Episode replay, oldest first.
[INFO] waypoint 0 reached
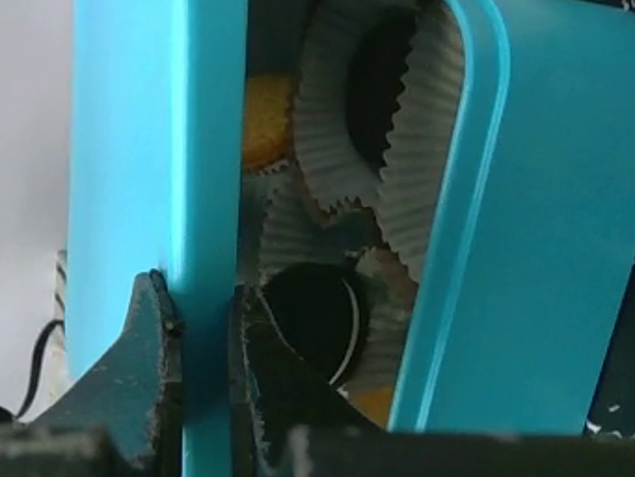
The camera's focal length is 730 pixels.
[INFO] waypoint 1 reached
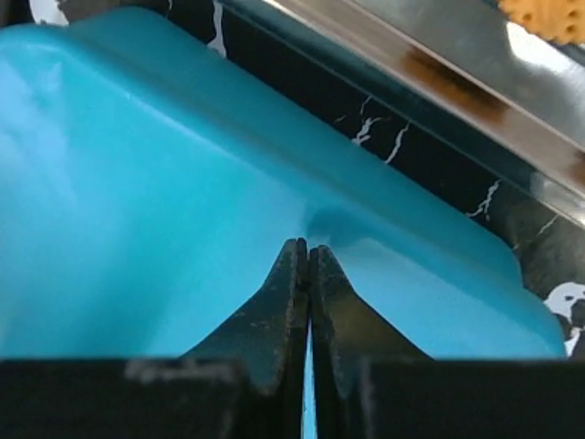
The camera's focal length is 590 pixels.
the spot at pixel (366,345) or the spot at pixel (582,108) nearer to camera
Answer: The spot at pixel (366,345)
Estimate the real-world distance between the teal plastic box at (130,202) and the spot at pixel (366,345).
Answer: 9.8 centimeters
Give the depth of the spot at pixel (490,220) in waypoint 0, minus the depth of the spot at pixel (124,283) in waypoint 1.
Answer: -2.6 centimeters
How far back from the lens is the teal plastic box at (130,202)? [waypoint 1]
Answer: 16.2 centimeters
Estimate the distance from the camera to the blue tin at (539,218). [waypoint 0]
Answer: 15.7 centimeters
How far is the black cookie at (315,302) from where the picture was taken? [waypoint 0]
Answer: 24.1 centimeters
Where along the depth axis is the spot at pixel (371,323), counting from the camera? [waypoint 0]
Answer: 22.9 centimeters
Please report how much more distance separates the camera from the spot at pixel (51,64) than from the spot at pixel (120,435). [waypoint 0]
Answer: 55.0 centimeters
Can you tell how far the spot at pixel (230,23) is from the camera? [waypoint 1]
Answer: 19.6 centimeters
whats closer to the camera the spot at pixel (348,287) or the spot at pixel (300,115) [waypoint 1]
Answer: The spot at pixel (348,287)
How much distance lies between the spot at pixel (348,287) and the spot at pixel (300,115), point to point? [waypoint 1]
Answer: 9.7 centimeters
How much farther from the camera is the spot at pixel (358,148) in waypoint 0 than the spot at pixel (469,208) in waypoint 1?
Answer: 3.7 centimeters
